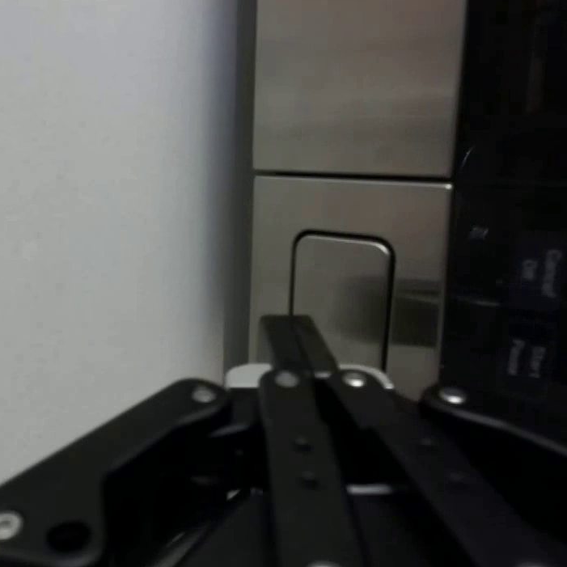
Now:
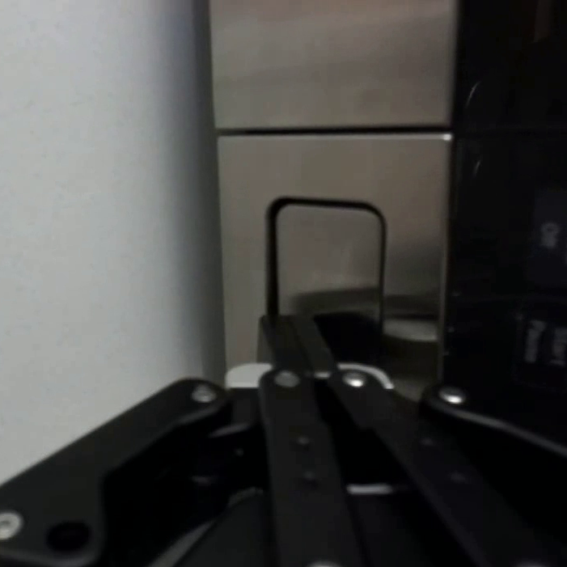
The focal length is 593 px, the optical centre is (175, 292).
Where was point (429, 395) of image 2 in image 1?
on the gripper
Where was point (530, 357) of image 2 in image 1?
[512, 370]
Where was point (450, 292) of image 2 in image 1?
[447, 314]
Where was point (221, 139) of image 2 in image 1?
[257, 178]
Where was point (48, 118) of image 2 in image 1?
[118, 152]
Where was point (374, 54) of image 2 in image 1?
[391, 117]
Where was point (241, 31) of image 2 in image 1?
[280, 92]
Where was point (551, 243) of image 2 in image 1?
[530, 275]
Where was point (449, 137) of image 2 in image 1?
[450, 187]
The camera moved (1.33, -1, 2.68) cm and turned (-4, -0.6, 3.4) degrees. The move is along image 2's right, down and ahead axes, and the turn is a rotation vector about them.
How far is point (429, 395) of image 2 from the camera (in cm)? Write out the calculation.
Same point in image 1: it moves with the camera, so can't triangulate
Depth ≈ 12.1 cm
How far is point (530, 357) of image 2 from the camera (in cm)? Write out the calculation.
Same point in image 1: (512, 370)
Lens distortion: small
Without the rotation = (512, 370) rotated by (4, 0.6, -3.4) degrees = (521, 308)
Parallax in y = 308 − 357 = -49 px
Pixels from centre = 308 − 292 = 16 px
Depth = (focal length × move down − pixels from centre × move ahead) / parallax = (593 × (-1) − 16 × 2.68) / (-49) = (-593 − 42.88) / (-49) = -635.88 / (-49) = 13.0 cm
